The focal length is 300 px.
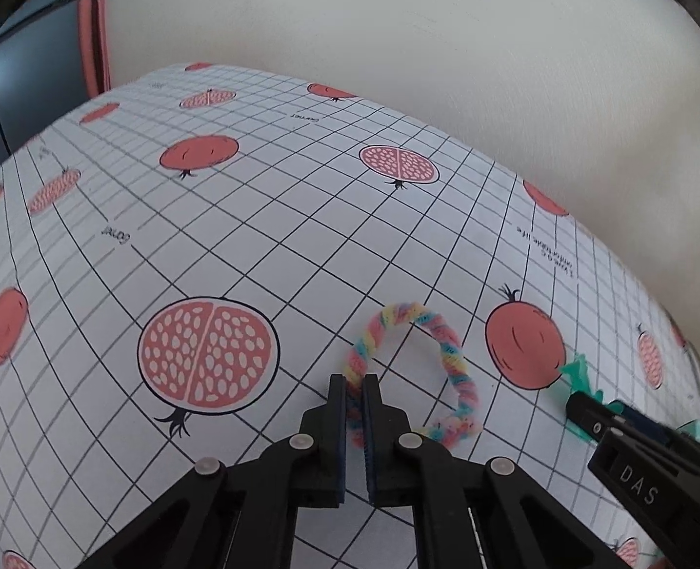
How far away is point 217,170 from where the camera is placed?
210 millimetres

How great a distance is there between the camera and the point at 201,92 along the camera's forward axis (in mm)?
313

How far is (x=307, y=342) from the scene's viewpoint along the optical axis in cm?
14.2

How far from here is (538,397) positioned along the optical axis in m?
0.145

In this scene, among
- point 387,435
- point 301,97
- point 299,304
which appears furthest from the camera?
point 301,97

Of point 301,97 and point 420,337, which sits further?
point 301,97

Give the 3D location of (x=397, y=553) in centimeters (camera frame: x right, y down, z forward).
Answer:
(2.1, 11.5, 8.9)

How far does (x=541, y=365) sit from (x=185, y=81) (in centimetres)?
57.3

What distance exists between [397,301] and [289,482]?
0.123 metres

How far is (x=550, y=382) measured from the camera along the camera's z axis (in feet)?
0.501

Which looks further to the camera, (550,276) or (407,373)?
(550,276)

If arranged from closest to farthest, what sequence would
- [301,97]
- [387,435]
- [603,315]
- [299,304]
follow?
1. [387,435]
2. [299,304]
3. [603,315]
4. [301,97]

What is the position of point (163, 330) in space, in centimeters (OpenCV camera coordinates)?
(-9.5, 2.2, 13.0)

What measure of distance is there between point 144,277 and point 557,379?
26.4cm

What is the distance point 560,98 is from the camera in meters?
0.249

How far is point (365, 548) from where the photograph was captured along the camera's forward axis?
8.9 centimetres

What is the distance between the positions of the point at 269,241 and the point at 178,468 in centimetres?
13.3

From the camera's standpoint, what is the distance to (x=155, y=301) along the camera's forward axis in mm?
137

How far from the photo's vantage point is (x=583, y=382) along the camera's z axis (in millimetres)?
137

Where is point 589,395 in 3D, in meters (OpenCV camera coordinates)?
(0.149, 0.065, 0.132)

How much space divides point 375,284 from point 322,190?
3.46 inches

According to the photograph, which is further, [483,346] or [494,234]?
[494,234]

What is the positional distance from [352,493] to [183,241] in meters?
0.166
